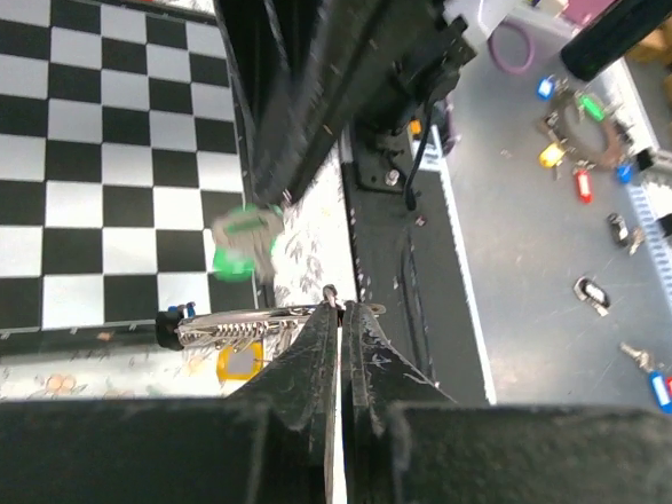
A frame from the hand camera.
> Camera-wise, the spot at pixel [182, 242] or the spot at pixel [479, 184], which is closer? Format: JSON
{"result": "spot at pixel [182, 242]"}
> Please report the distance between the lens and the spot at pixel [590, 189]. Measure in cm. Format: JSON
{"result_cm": 65.9}
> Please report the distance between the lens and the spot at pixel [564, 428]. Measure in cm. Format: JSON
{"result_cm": 3.1}
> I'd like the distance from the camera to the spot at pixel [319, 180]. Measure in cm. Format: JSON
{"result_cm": 47.8}
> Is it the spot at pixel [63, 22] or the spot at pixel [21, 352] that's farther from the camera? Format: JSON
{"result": "spot at pixel [63, 22]"}
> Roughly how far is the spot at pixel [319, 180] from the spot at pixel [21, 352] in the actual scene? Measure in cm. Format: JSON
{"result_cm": 28.0}
